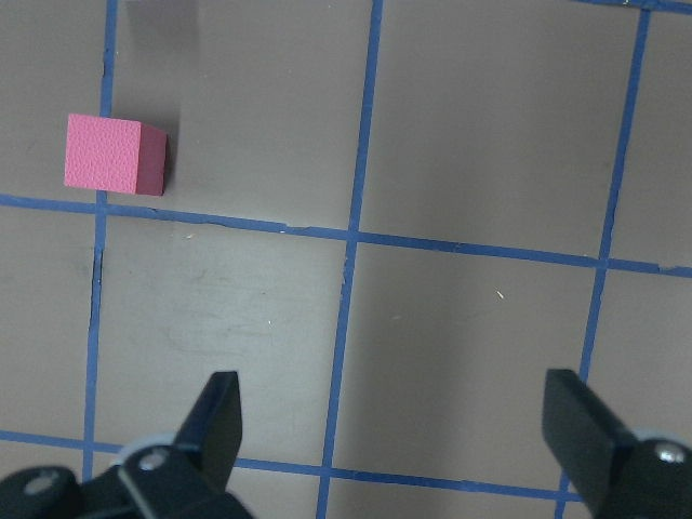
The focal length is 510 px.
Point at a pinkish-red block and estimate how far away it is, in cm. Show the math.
Location: (114, 155)
Endpoints: (66, 150), (166, 161)
Apparent size = √((166 − 66)² + (161 − 150)²) = 101 px
Actual size ≈ 8.1 cm
Depth = focal length × actual size / apparent size = 510 × 8.1 / 101 = 40.9 cm
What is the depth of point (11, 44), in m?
0.444
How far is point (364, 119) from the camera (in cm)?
46.2
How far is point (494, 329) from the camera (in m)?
0.494
